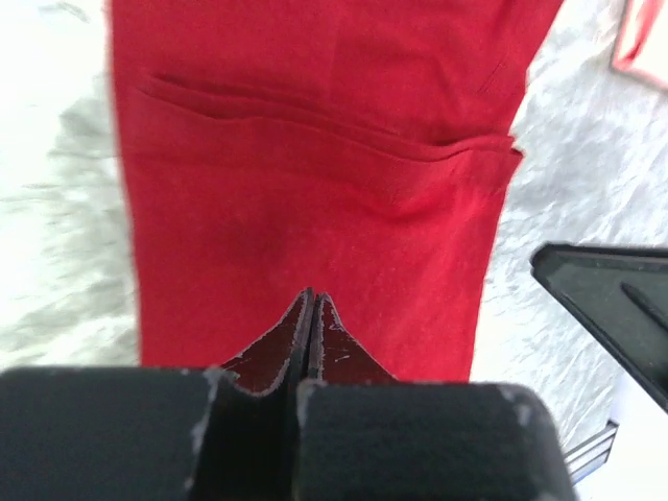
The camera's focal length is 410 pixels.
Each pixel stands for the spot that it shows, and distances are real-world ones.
The direct distance between point [222, 281] and point [158, 358] works out to 4.8 cm.
The direct distance between point [208, 50] and point [16, 415] works out to 17.3 cm.
The direct distance between point [500, 84] and point [210, 422] works out to 27.9 cm.
